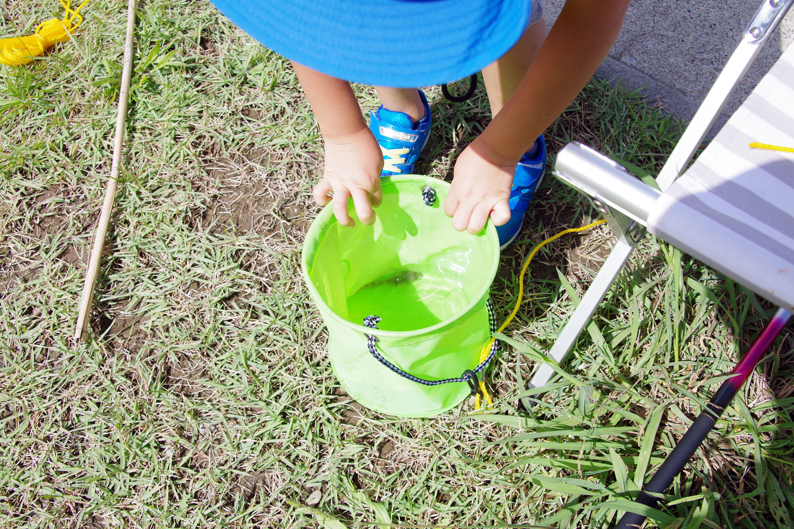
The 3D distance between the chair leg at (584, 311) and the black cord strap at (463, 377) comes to 13.3 centimetres.
